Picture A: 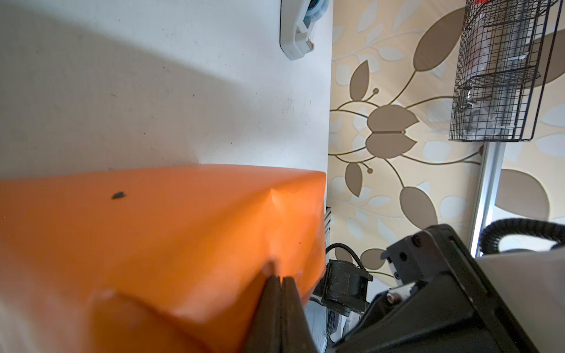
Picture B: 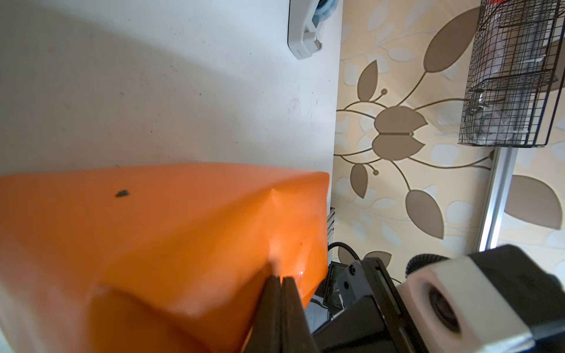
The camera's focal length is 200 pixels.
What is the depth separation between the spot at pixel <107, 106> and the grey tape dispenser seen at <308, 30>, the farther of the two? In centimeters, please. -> 18.0
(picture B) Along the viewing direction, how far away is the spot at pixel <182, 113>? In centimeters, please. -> 17.8
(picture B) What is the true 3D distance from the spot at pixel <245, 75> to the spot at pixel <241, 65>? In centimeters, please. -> 1.1
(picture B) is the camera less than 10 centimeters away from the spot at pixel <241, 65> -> no
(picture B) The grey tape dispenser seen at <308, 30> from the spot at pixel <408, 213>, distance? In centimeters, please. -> 56.1
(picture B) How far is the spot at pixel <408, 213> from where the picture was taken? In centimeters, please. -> 60.8
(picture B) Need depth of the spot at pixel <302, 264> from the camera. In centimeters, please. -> 11.1
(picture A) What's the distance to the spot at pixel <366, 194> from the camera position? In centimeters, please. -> 66.1
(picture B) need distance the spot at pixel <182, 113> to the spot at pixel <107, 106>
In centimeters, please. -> 5.4
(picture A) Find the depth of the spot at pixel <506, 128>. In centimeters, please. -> 36.8
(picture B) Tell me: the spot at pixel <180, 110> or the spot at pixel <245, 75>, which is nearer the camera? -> spot at pixel <180, 110>
